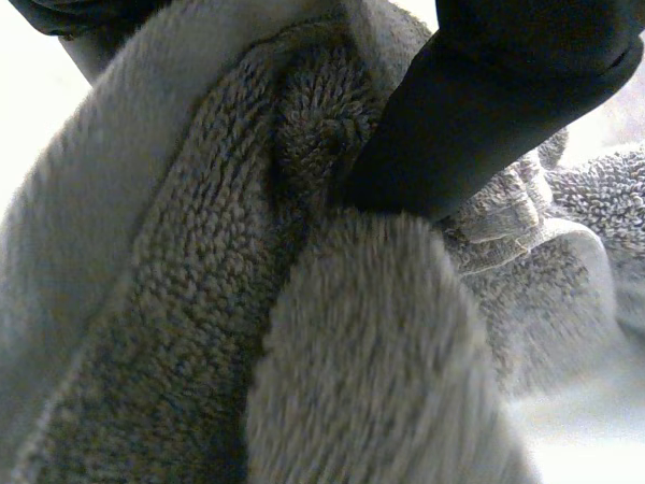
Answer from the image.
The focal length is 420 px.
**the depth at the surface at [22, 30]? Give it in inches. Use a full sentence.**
The surface at [22, 30] appears at a camera distance of 22.0in.

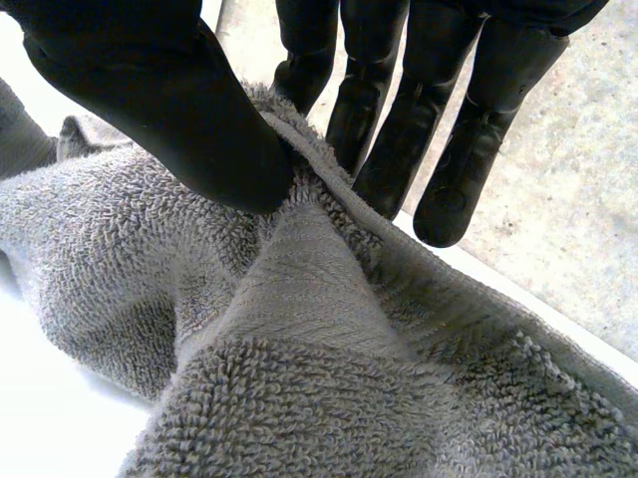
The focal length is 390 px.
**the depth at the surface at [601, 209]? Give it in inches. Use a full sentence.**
The surface at [601, 209] appears at a camera distance of 21.3in.

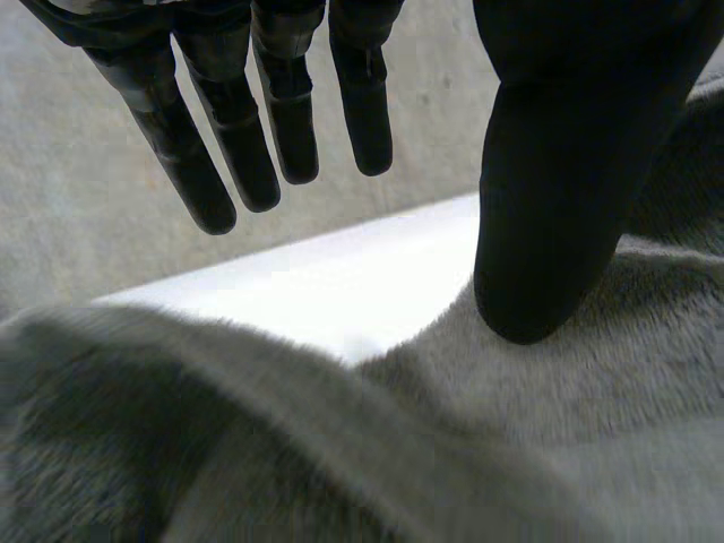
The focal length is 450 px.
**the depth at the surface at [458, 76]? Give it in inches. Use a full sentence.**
The surface at [458, 76] appears at a camera distance of 25.4in.

